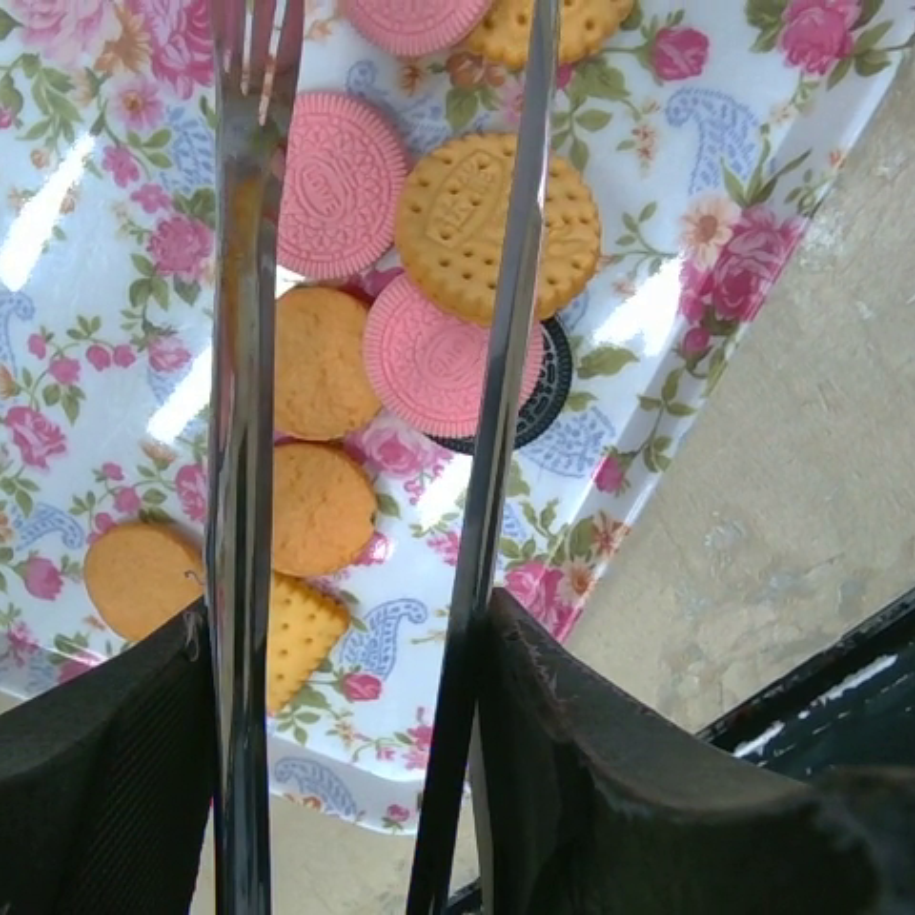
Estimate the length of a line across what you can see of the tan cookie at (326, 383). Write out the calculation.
Real size ≈ 4.1 cm
Opposite edges: (326, 288), (326, 439)
Apparent size = 439 - 288 = 151 px
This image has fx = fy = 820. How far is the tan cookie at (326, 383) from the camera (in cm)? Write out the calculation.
Depth = focal length · real size / apparent size = 820 · 4.1 / 151 = 22.3 cm
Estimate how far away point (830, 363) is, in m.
0.22
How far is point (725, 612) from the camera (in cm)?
25.1
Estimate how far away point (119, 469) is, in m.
0.24
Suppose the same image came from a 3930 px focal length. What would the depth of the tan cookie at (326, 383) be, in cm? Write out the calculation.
Depth = focal length · real size / apparent size = 3930 · 4.1 / 151 = 106.7 cm
